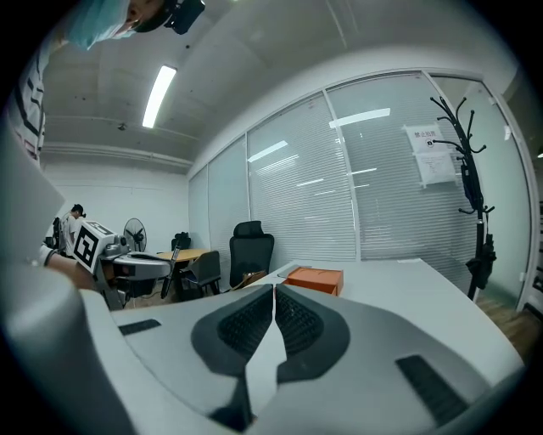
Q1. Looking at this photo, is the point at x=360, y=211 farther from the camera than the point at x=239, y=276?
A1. No.

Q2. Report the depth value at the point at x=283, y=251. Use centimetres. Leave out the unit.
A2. 125.0

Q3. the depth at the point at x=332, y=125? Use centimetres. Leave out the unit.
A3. 93.9

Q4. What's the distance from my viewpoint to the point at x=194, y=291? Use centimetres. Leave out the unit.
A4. 182.7

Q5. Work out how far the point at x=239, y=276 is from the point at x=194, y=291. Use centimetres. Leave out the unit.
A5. 137.2

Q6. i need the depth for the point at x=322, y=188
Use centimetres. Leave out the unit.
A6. 102.3

